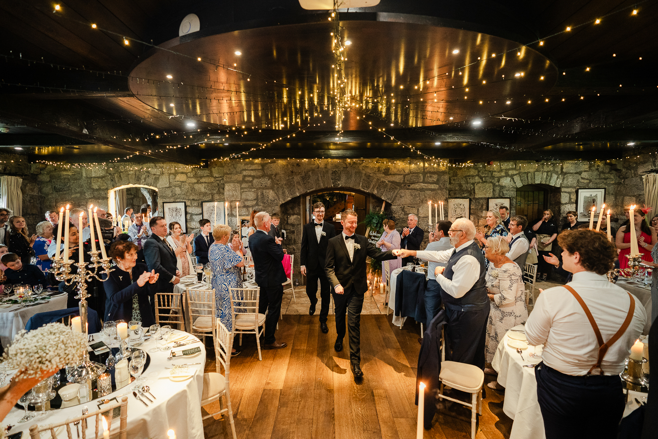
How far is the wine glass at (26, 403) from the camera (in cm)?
185.3
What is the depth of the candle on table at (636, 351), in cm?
195.2
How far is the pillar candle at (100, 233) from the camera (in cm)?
213.1
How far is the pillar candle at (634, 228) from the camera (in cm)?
244.1
